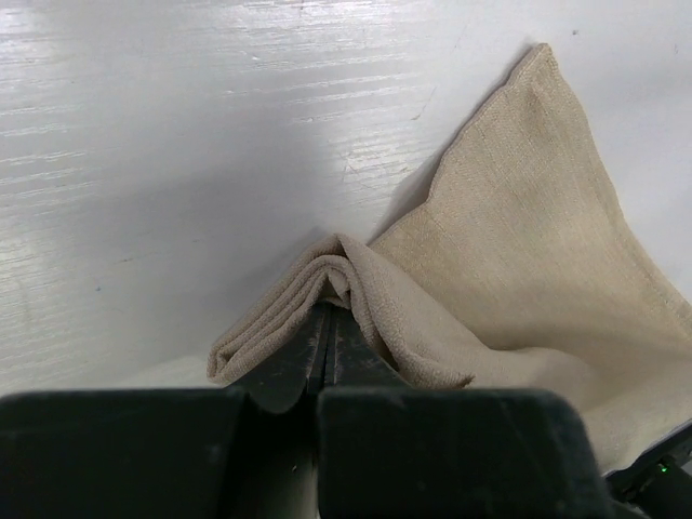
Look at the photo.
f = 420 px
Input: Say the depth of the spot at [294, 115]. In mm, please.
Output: 118 mm
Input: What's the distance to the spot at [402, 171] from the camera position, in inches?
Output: 6 in
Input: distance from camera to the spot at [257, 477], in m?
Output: 0.05 m
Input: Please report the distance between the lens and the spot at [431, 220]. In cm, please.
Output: 15 cm
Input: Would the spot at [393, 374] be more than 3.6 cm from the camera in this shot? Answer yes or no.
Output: yes
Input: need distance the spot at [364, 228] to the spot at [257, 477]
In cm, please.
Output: 11 cm
